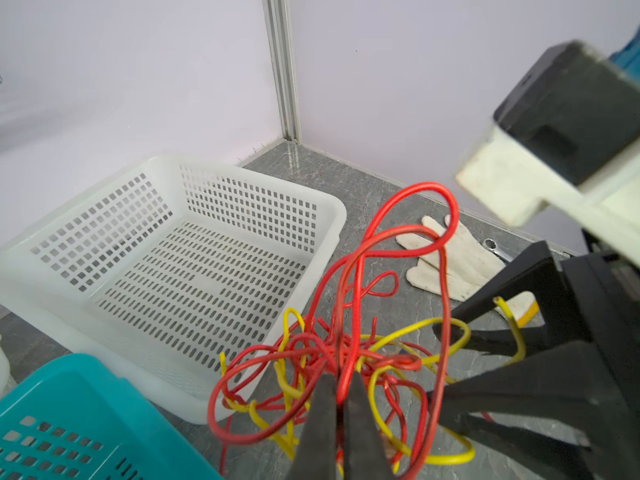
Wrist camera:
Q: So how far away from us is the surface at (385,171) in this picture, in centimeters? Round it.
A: Looks like 62 centimeters.
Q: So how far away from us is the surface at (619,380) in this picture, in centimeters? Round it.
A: Looks like 8 centimeters.
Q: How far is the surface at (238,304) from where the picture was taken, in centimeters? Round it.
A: It's 37 centimeters away.
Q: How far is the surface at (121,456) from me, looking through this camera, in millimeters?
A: 271 millimeters, roughly.
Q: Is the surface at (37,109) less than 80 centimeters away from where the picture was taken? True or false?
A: True.
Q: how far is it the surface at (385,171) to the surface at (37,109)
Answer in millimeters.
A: It's about 576 millimeters.
